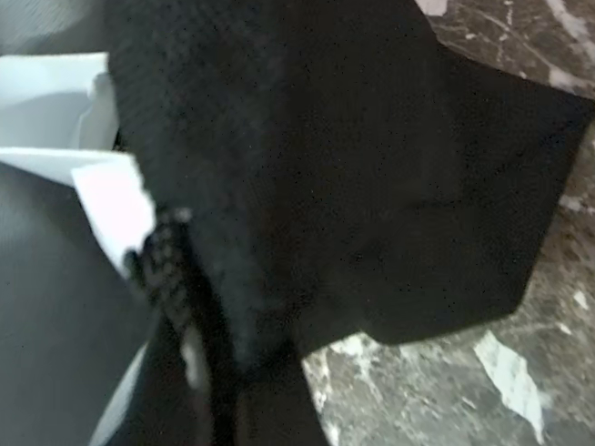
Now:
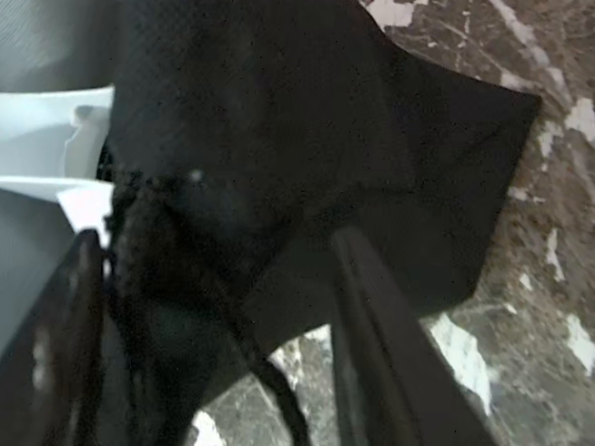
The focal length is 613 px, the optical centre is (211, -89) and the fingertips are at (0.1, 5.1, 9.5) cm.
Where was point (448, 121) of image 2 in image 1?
[497, 123]
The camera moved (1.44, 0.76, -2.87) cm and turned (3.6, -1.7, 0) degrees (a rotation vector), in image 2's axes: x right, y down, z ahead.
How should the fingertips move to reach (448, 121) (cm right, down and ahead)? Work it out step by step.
In image 1: (497, 123)
Lens distortion: small
With the camera's turn undone = (497, 123) rotated by (-3.6, 1.7, 0) degrees = (527, 171)
Parallax in x = 527 - 448 = 79 px
Pixels from centre = 527 - 211 = 316 px
Depth = (focal length * move right - pixels from centre * move ahead) / parallax = (613 * 1.44 - 316 * (-2.87)) / 79 = (882.72 - (-906.92)) / 79 = 1789.64 / 79 = 22.7 cm
Right of the camera ~ 8.8 cm
Down from the camera ~ 7.3 cm
Offset = (right, down, depth) - fingertips = (8.8, 7.3, 22.7) - (0.1, 5.1, 9.5) = (8.7, 2.2, 13.2) cm
Would closing now pinch that exact spot? no
